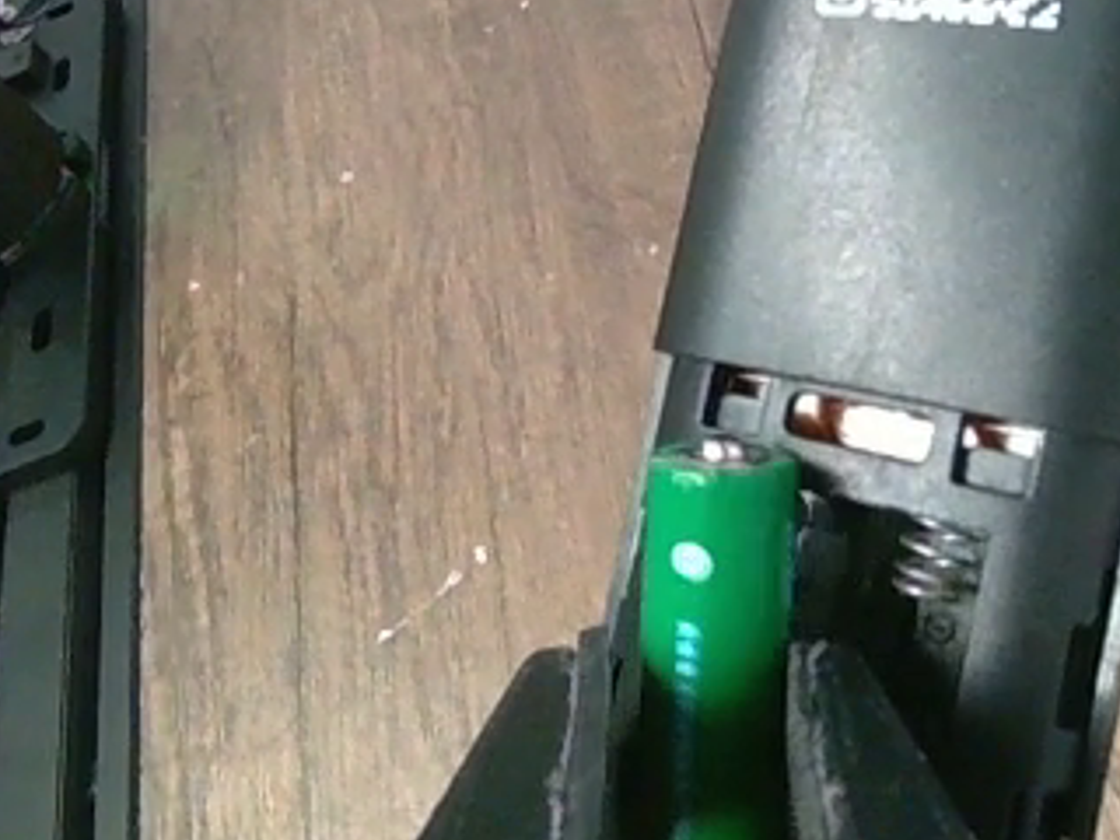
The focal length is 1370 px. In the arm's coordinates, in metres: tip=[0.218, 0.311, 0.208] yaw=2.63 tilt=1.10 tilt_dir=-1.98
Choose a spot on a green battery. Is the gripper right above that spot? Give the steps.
Green battery: pixel (719, 498)
Spot straight below the gripper: (761, 730)
Error right in the image ~ 0.001 m
Error up in the image ~ 0.009 m
Image right, in the arm's axes = (cos(yaw), sin(yaw)) = (cos(2.63), sin(2.63)) = (-0.872, 0.490)
Image up, in the arm's axes = (-sin(yaw), cos(yaw)) = (-0.490, -0.872)
Move = error right * image right + error up * image up = 0.001 * (-0.872, 0.490) + 0.009 * (-0.490, -0.872) = (-0.005, -0.007) m
Goal = tip + move = (0.218, 0.311) + (-0.005, -0.007) = (0.213, 0.304) m
Length of the move = sqrt((-0.005)**2 + (-0.007)**2) = 0.009 m
Lined up (within 0.02 m)? 0.009 < 0.02, so yes
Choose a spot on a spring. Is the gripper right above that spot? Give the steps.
Spring: pixel (943, 554)
Spot straight below the gripper: (761, 730)
Error right in the image ~ 0.014 m
Error up in the image ~ 0.008 m
Image right, in the arm's axes = (cos(yaw), sin(yaw)) = (cos(2.63), sin(2.63)) = (-0.872, 0.490)
Image up, in the arm's axes = (-sin(yaw), cos(yaw)) = (-0.490, -0.872)
Move = error right * image right + error up * image up = 0.014 * (-0.872, 0.490) + 0.008 * (-0.490, -0.872) = (-0.016, 0.000) m
Goal = tip + move = (0.218, 0.311) + (-0.016, 0.000) = (0.202, 0.311) m
Length of the move = sqrt((-0.016)**2 + 0.000**2) = 0.016 m
Lined up (within 0.02 m)? 0.016 < 0.02, so yes
